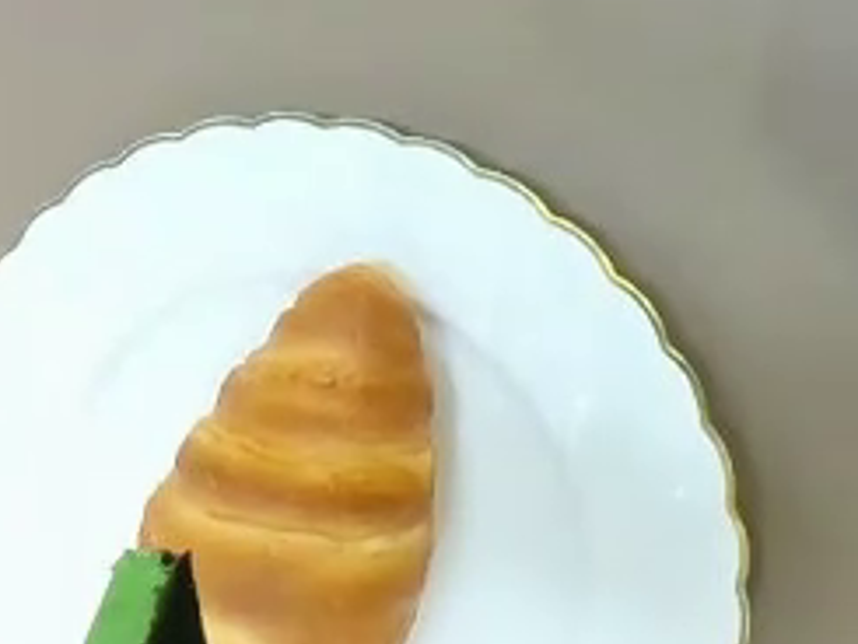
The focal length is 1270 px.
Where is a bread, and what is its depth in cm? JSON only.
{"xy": [295, 537], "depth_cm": 27.4}
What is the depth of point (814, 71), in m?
0.272
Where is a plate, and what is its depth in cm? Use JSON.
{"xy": [551, 474], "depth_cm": 28.0}
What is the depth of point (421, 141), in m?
0.283
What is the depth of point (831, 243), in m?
0.272
